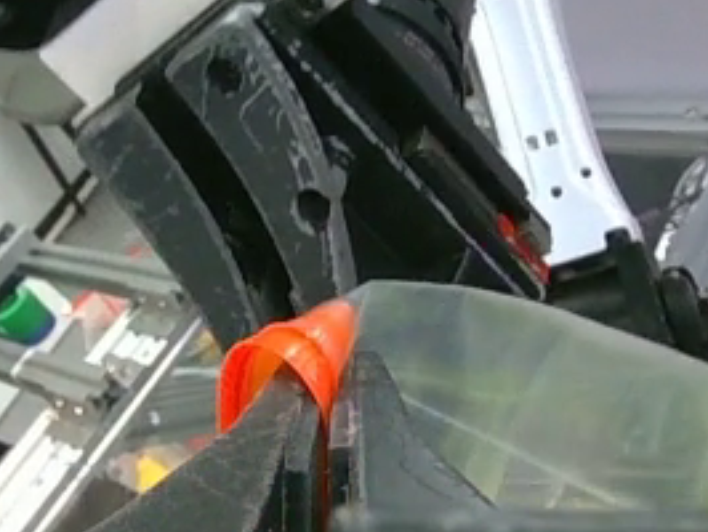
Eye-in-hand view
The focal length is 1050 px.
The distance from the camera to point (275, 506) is 9 centimetres.
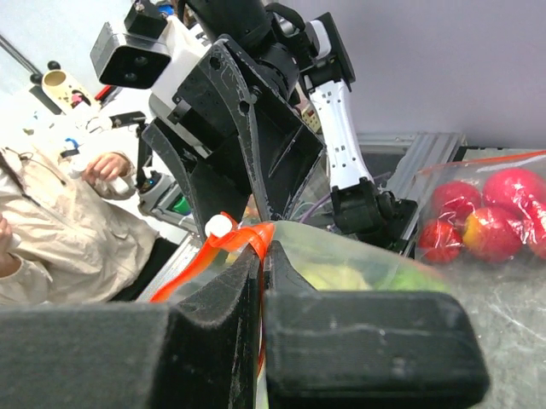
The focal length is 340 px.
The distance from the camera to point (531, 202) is 44 centimetres.
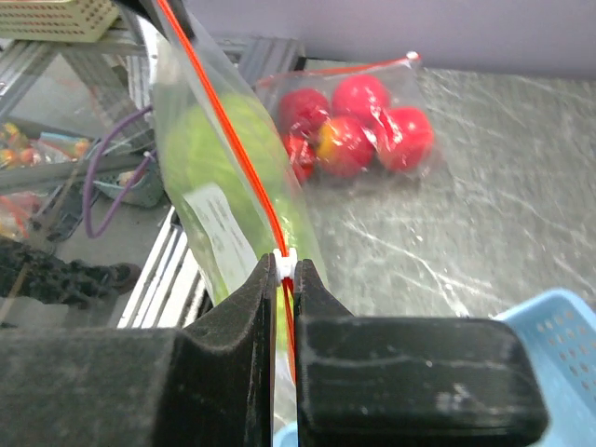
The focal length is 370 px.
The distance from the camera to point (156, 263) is 46 centimetres.
